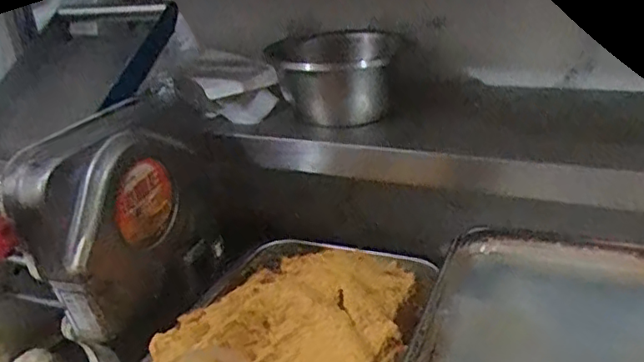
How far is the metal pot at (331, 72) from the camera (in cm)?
81.0
